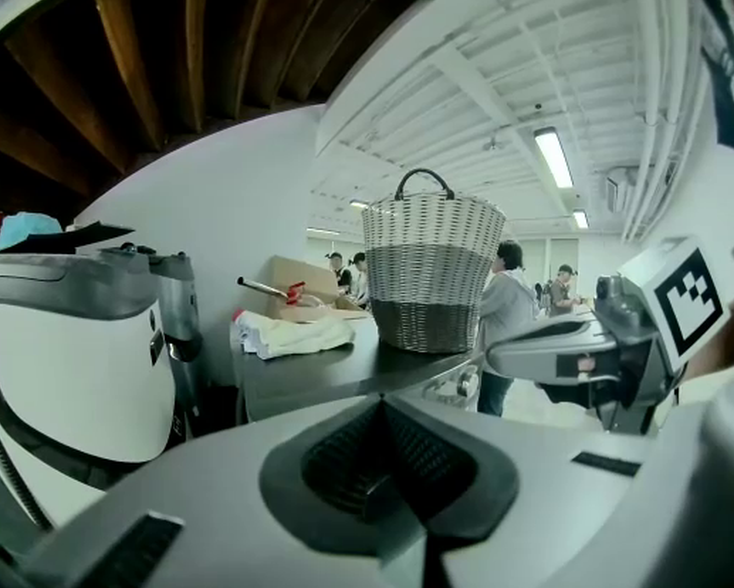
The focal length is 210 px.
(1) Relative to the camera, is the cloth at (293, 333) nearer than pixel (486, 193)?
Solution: yes
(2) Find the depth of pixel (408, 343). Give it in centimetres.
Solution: 56.6 cm
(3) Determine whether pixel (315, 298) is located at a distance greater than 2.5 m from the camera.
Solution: no
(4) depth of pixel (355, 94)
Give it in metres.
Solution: 1.244 m
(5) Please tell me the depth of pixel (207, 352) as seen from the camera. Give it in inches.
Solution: 55.4 in
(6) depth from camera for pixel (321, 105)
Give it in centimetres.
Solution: 150.6 cm
